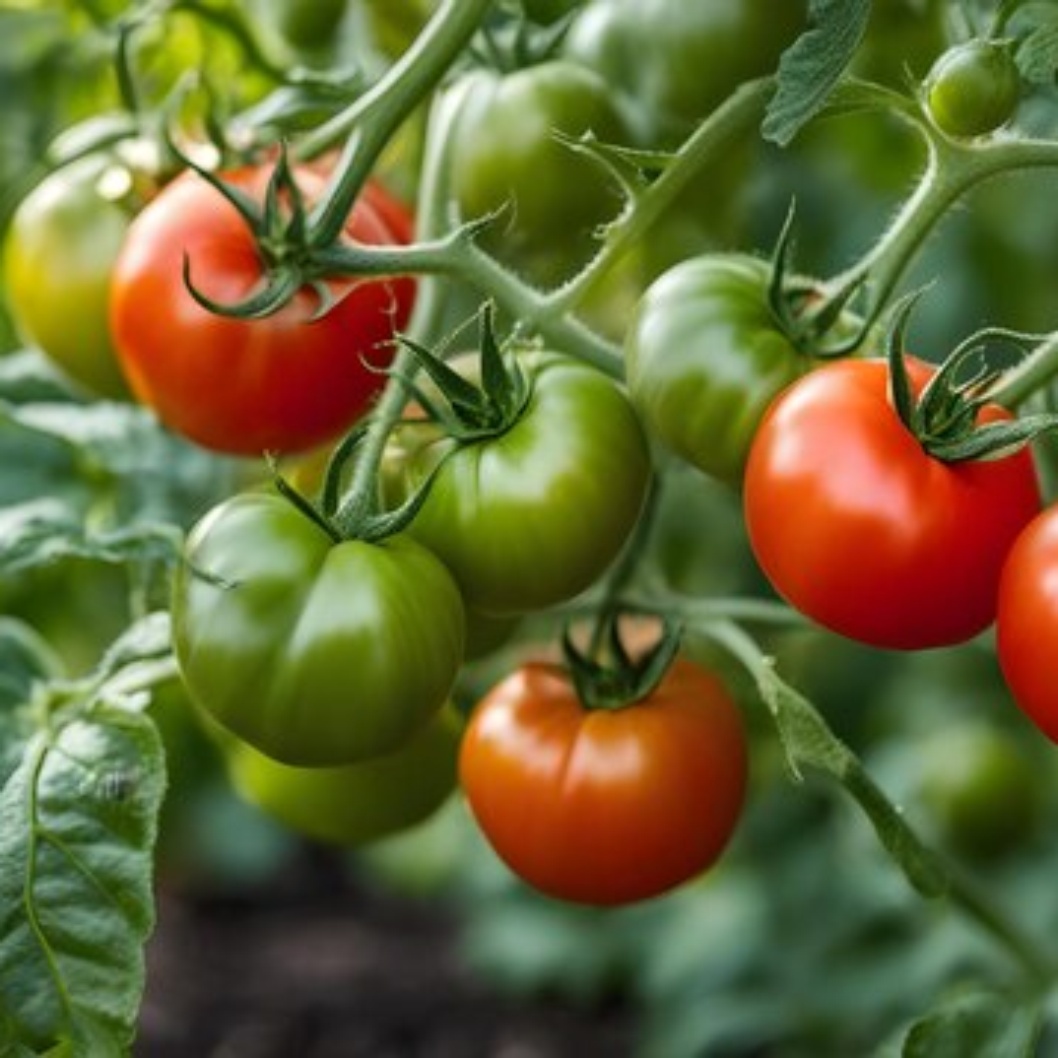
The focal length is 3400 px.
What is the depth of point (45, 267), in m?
0.881
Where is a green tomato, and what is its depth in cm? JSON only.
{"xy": [311, 633], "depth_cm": 72.3}
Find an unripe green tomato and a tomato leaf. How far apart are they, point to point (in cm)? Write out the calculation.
Unripe green tomato: pixel (69, 270), depth: about 87.8 cm
Tomato leaf: pixel (837, 763), depth: about 77.4 cm
Difference in the image plane: about 22.8 cm
Depth difference = 87.8 - 77.4 = 10.4 cm
Distance = sqrt(difference in the image plane^2 + depth difference^2) = sqrt(22.8^2 + 10.4^2) = 25.1 cm
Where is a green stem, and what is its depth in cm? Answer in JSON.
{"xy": [421, 314], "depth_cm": 81.1}
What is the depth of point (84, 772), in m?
0.803
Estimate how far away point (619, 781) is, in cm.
79.5
